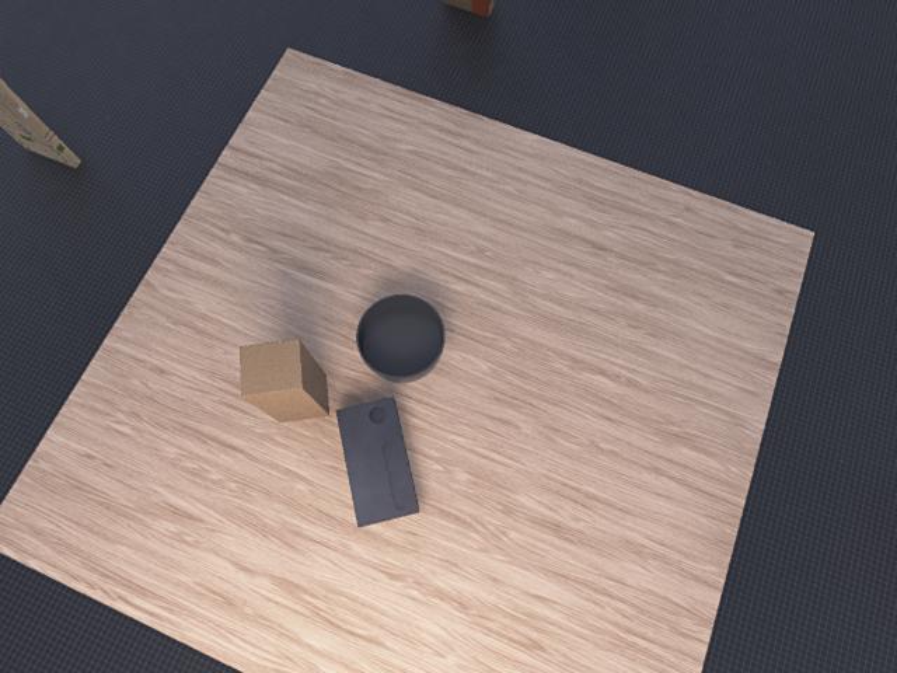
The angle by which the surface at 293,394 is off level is 88°.
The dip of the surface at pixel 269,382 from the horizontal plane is 0°.
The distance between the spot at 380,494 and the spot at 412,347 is 25 cm.
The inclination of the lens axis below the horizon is 72°.
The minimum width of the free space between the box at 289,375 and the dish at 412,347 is 6 cm.
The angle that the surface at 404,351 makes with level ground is 0°.
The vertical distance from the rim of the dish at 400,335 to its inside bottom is 4 cm.
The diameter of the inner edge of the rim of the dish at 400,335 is 14 cm.
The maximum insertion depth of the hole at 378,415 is 1 cm.
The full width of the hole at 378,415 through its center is 3 cm.
